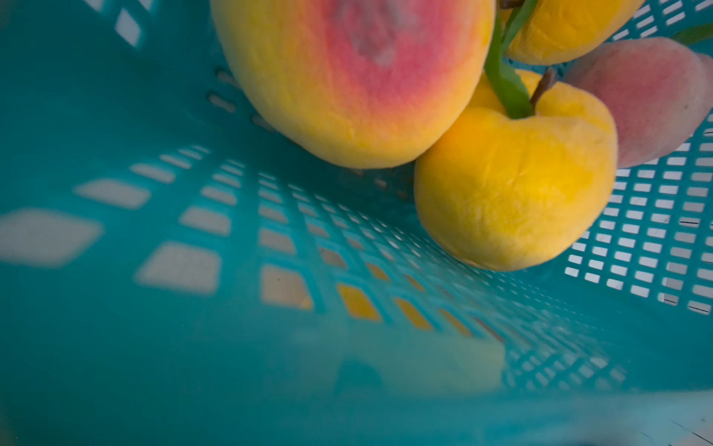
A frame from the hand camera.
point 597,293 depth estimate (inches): 7
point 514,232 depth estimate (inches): 3
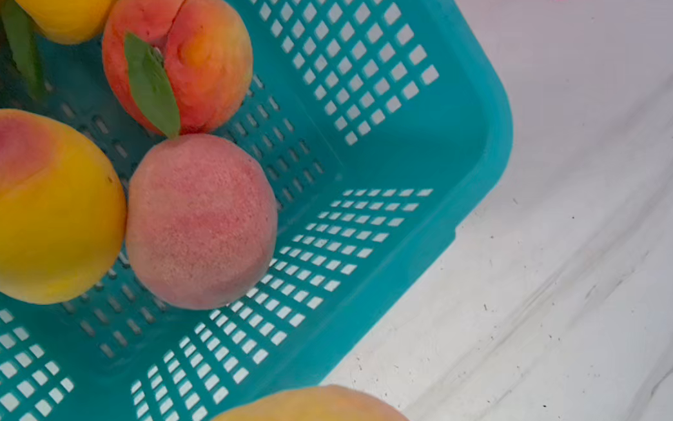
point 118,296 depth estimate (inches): 9
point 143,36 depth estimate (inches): 8
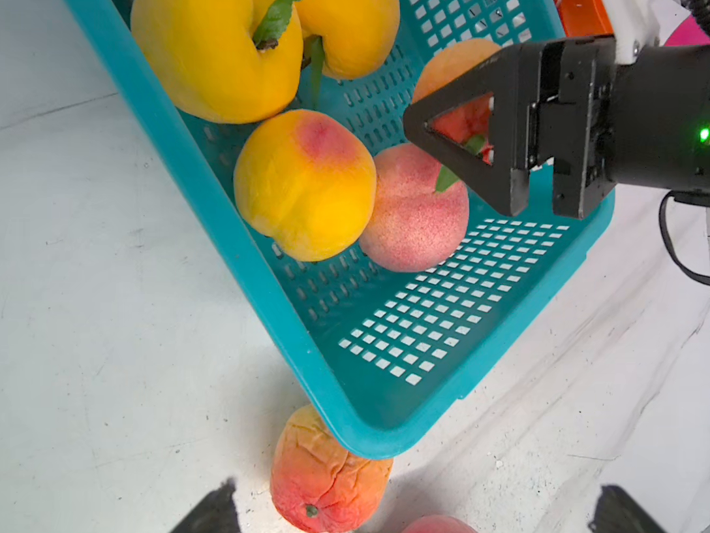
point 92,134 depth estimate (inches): 10
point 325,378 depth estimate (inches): 8
